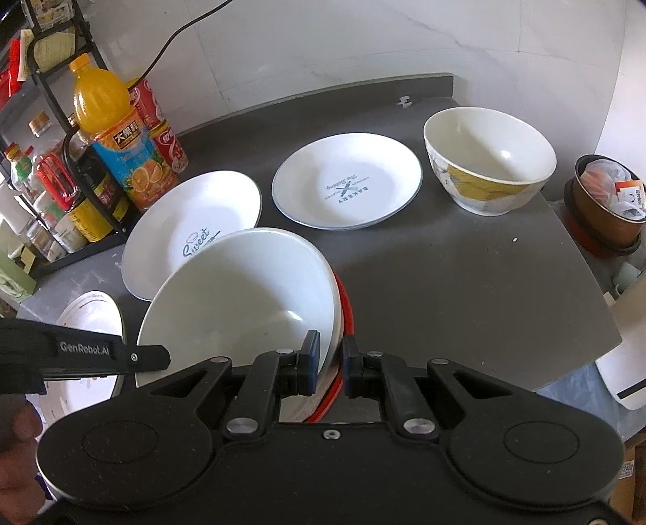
How much distance separates the camera from pixel 271,103? Reply in plain English.
=> Seen from the camera, pixel 271,103 lies at a depth of 457 mm.
How much distance separates the camera from pixel 317,192? Reply in plain English.
=> Seen from the camera, pixel 317,192 lies at a depth of 356 mm.
How much distance separates the camera from pixel 476,68? Reply in plain English.
=> Seen from the camera, pixel 476,68 lies at a depth of 431 mm.
How much distance separates the camera from pixel 286,467? Reply in plain English.
=> Seen from the camera, pixel 286,467 lies at a depth of 44 mm.
How much distance separates the camera from pixel 561,128? Reply in plain English.
=> Seen from the camera, pixel 561,128 lies at a depth of 536 mm.
How much distance separates the camera from pixel 554,131? Reply in plain English.
=> Seen from the camera, pixel 554,131 lies at a depth of 545 mm.
Give me the depth of pixel 342,118. Reply in plain English.
=> Pixel 342,118 has a depth from the camera of 466 mm.
Pixel 561,128 from pixel 554,131, distance? Reply in plain English.
=> Pixel 561,128 and pixel 554,131 sit about 24 mm from each other.
